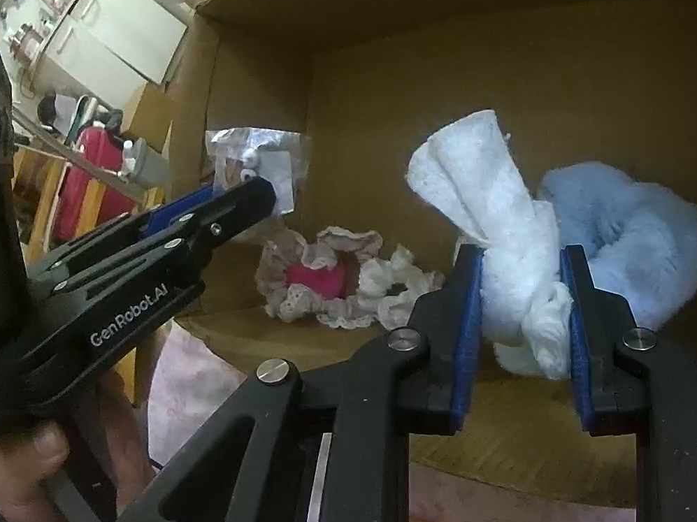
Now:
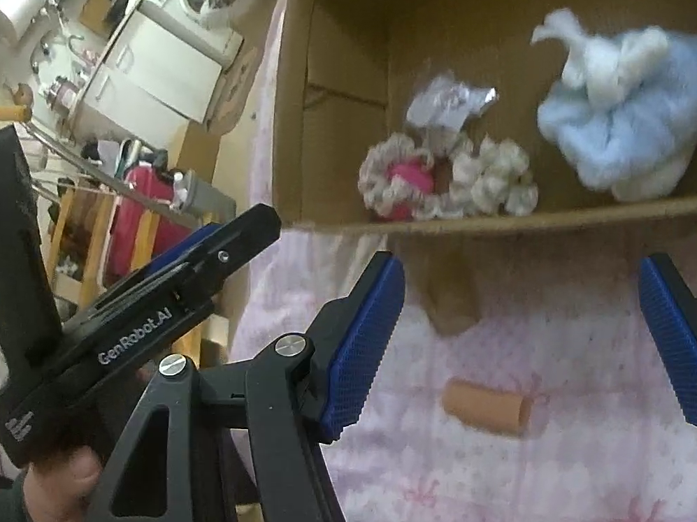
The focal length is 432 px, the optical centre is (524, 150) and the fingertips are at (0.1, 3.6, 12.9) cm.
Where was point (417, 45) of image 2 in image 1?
[344, 99]
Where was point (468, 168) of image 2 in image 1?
[376, 277]
